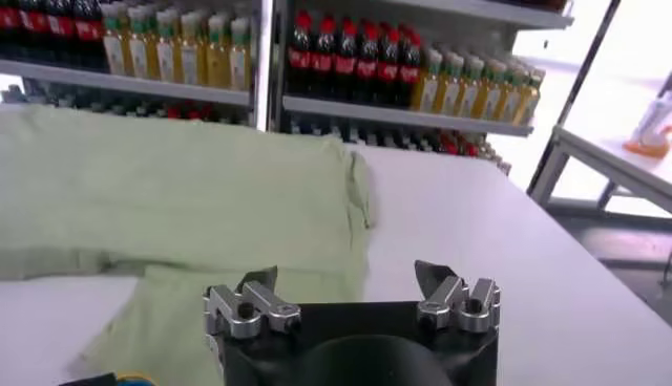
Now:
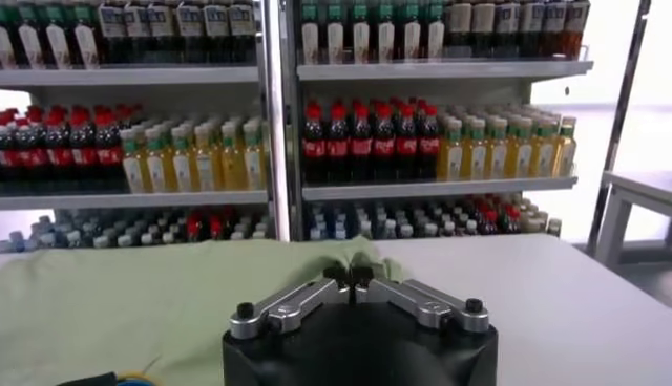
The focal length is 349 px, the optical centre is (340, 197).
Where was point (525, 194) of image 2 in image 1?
[487, 138]
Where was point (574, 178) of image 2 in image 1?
[531, 128]
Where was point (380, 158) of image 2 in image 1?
[361, 80]
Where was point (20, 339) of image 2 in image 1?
[40, 166]
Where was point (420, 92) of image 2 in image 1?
[410, 21]
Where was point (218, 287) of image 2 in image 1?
[207, 155]
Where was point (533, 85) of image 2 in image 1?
[518, 33]
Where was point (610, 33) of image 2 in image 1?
out of view
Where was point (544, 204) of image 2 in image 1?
[501, 148]
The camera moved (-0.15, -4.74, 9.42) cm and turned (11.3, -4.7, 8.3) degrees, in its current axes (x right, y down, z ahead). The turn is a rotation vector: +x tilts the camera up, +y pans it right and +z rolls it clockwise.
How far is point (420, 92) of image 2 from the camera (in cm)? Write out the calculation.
Match in image 1: (410, 21)
Lens distortion: small
Corrected for the turn = (410, 21) rotated by (-11.3, 4.7, -8.3) degrees = (414, 89)
Parallax in x = 414 - 420 = -6 px, too small to triangulate
Depth ~ 134.0 cm
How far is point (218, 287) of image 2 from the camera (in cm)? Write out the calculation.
Match in image 1: (207, 155)
Lens distortion: small
Corrected for the turn = (207, 155) rotated by (-11.3, 4.7, -8.3) degrees = (239, 241)
Parallax in y = 241 - 287 = -46 px
Pixels from centre = 241 - 197 = 44 px
Depth = (focal length * move down - pixels from centre * move ahead) / parallax = (349 * (-4.74) - 44 * 9.42) / (-46) = (-1654.26 - 414.48) / (-46) = -2068.74 / (-46) = 45.0 cm
